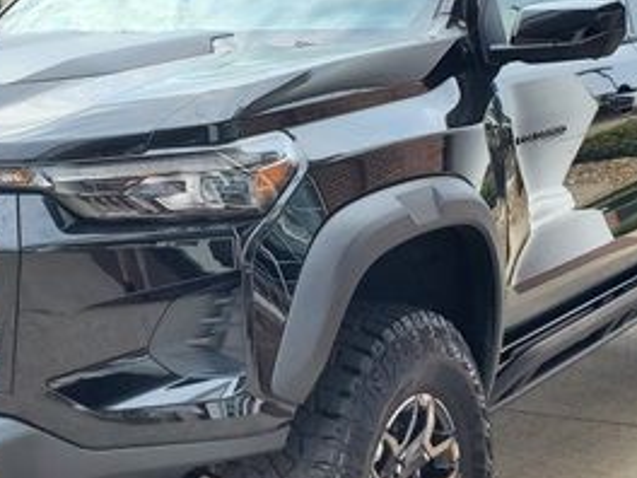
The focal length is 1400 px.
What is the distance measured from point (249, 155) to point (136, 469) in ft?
2.14

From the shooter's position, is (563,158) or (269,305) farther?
(563,158)

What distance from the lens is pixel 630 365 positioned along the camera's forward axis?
6.29m

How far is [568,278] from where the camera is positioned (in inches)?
163

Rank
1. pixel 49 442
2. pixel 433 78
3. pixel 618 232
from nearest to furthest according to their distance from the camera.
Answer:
pixel 49 442, pixel 433 78, pixel 618 232

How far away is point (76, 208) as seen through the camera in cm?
265

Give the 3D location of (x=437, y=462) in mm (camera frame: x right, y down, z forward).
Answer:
(282, 531, 3363)

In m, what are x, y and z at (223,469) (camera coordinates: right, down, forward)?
(-0.20, 0.48, 2.93)

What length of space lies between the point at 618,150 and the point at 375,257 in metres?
1.68

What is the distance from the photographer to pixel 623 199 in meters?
4.46

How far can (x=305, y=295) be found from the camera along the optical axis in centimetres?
278

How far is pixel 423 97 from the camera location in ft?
11.0

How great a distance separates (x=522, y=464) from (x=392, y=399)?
6.34 ft

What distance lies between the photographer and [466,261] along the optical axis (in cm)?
356

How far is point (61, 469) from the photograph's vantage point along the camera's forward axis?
2.65 m

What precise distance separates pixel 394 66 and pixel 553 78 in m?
0.84

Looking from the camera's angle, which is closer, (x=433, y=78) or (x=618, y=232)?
(x=433, y=78)

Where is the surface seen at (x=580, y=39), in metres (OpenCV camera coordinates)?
(0.66, -0.51, 3.64)

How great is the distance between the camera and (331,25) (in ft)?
12.2

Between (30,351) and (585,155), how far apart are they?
6.82 ft

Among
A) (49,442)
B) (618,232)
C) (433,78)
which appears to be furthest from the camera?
(618,232)

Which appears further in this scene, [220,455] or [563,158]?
[563,158]

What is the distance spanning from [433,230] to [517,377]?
34.7 inches
